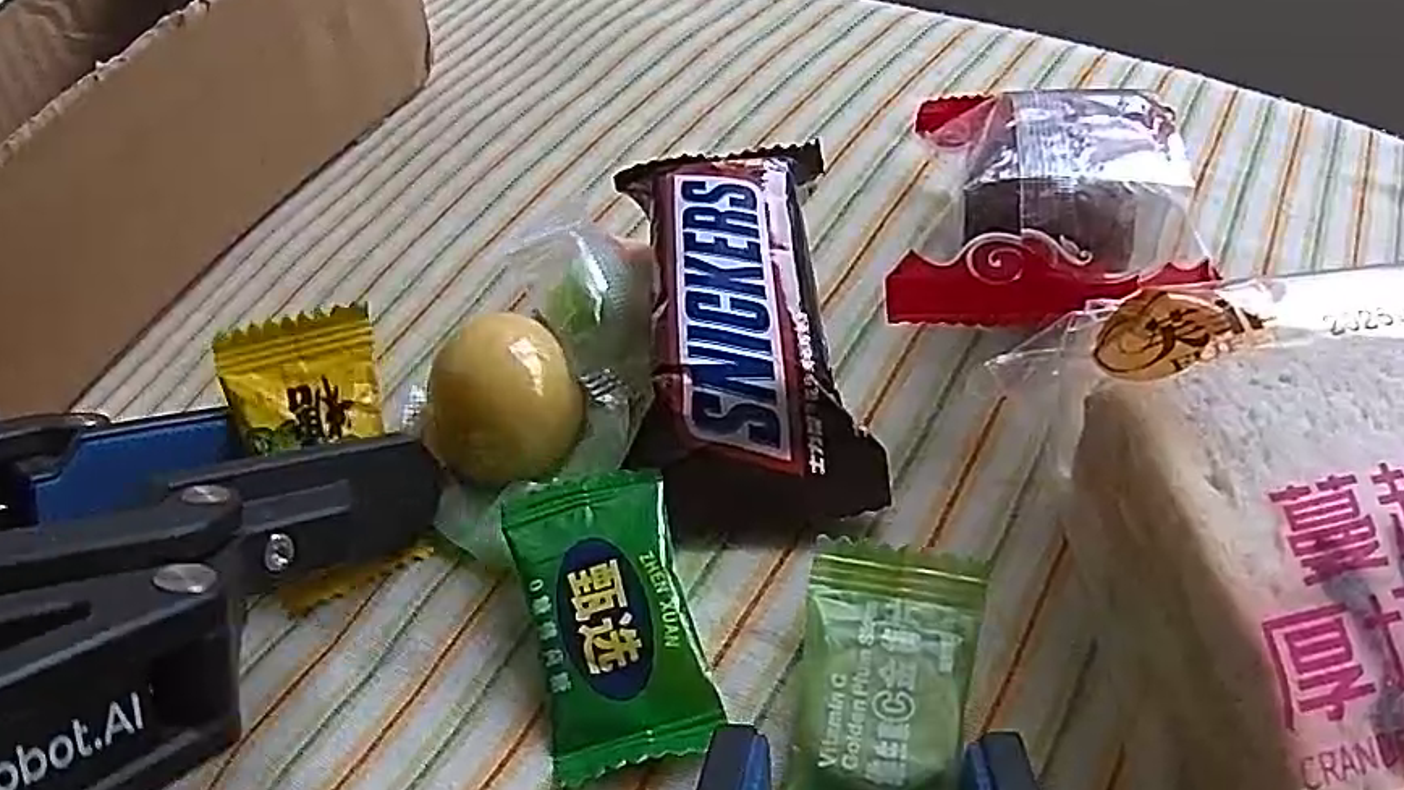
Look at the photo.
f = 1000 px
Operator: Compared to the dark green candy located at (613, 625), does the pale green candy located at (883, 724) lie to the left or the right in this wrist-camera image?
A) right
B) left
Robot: A
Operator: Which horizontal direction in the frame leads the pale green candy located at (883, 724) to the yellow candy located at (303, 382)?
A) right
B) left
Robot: B
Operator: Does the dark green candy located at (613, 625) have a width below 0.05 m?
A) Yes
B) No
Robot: A
